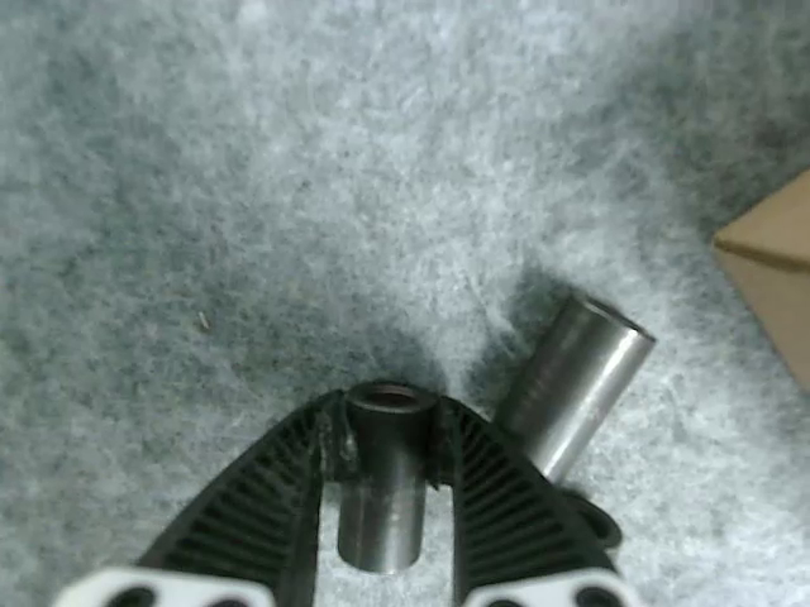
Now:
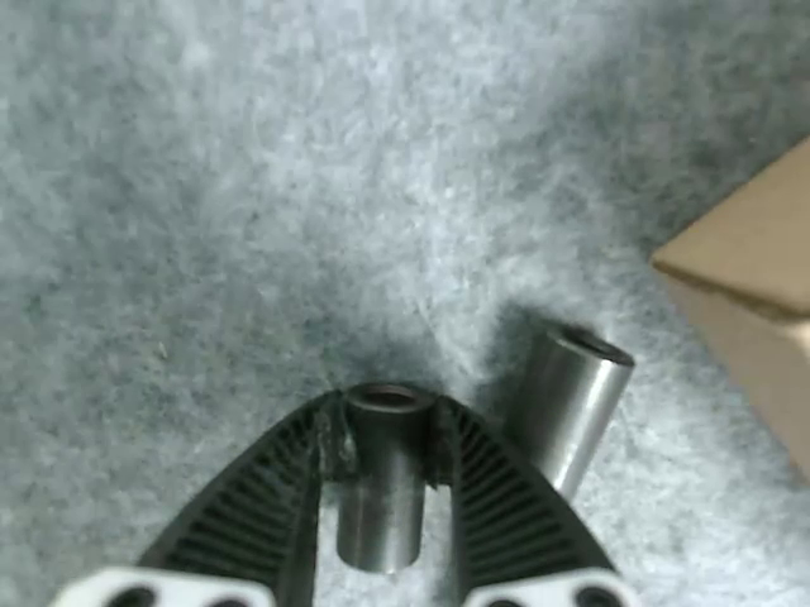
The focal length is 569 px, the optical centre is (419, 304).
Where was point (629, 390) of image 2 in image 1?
[680, 372]
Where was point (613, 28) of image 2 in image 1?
[686, 0]
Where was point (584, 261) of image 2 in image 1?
[642, 240]
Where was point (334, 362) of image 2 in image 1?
[380, 337]
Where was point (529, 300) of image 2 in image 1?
[584, 278]
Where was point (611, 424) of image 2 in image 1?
[659, 407]
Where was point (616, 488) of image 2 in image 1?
[661, 472]
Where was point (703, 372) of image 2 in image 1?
[756, 356]
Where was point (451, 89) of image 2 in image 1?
[516, 57]
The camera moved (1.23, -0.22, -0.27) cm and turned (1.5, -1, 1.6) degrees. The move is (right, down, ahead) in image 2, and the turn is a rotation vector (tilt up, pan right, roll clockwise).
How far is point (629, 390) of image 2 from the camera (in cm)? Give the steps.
In image 1: (680, 372)
Lens distortion: small
Corrected for the turn = (680, 372) rotated by (-1.5, 1, -1.6) degrees = (695, 380)
Shift in x = 695 - 629 = 66 px
Pixels from centre = 695 - 419 = 276 px
Depth = (focal length · move right - pixels from centre · move ahead) / shift = (569 · 1.23 - 276 · (-0.27)) / 66 = (699.87 - (-74.52)) / 66 = 774.39 / 66 = 11.7 cm
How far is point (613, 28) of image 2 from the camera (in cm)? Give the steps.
In image 1: (686, 0)
Lens distortion: small
Corrected for the turn = (686, 0) rotated by (-1.5, 1, -1.6) degrees = (686, 9)
Shift in x = 686 - 613 = 73 px
Pixels from centre = 686 - 419 = 267 px
Depth = (focal length · move right - pixels from centre · move ahead) / shift = (569 · 1.23 - 267 · (-0.27)) / 73 = (699.87 - (-72.09)) / 73 = 771.96 / 73 = 10.6 cm
